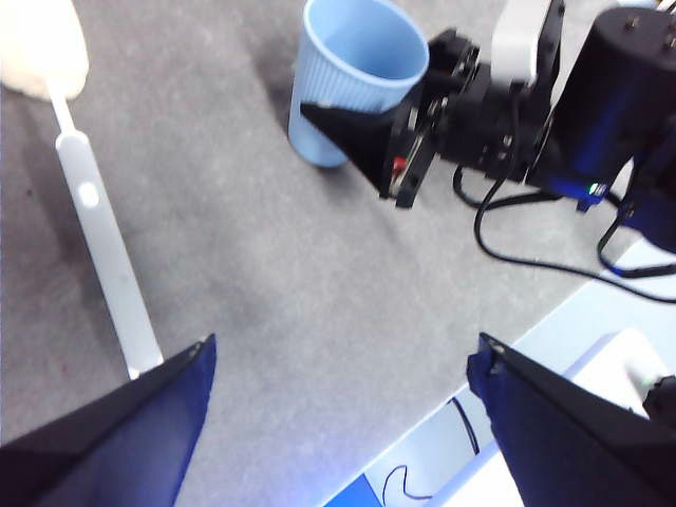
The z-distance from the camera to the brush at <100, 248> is 296 mm.
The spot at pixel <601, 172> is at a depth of 268 mm.
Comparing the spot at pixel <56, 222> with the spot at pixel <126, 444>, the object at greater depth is the spot at pixel <56, 222>.
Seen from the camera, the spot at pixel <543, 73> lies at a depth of 256 mm.
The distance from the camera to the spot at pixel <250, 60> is 404 mm.
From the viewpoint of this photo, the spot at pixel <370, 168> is 331 mm away.
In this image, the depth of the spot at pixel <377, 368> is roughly 351 mm.
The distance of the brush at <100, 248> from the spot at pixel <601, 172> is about 296 mm.
